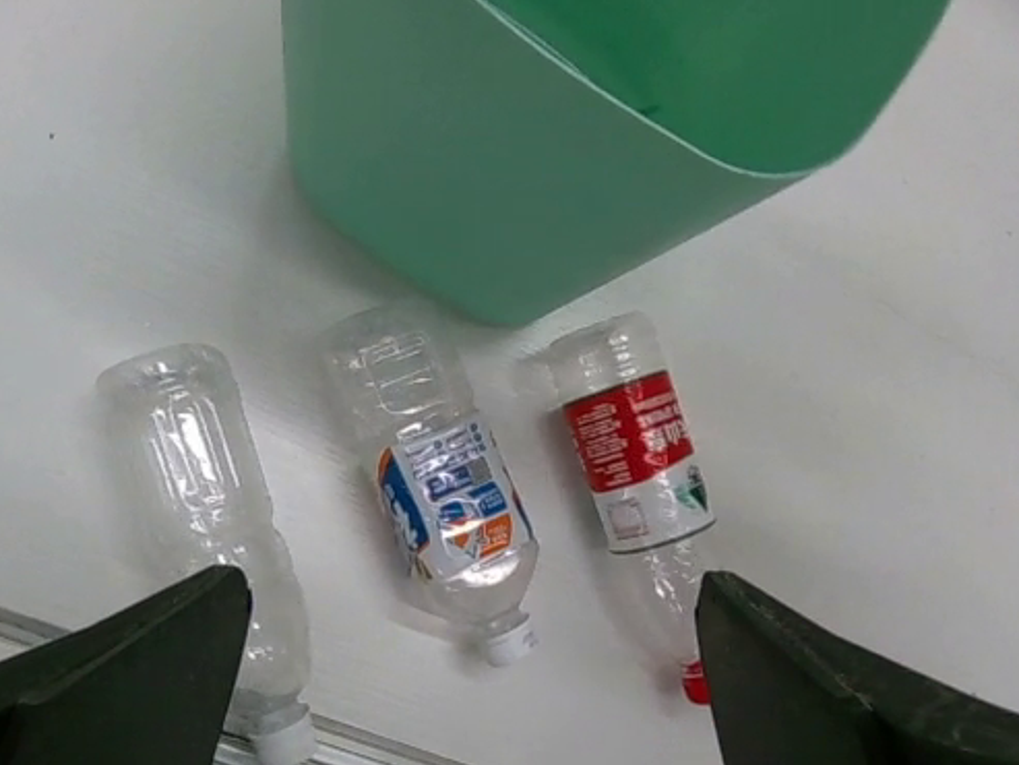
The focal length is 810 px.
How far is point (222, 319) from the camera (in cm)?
43.5
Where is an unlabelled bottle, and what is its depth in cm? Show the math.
Pixel: (178, 431)
Endpoints: (167, 576), (282, 541)
Apparent span = √((282 − 167)² + (576 − 541)²) = 120 px
Physical span ≈ 5.9 cm
Depth = focal length × physical span ÷ apparent span = 810 × 5.9 ÷ 120 = 39.8 cm
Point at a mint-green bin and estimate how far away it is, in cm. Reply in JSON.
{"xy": [515, 145], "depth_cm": 26.6}
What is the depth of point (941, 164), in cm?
57.2
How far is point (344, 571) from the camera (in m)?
0.45
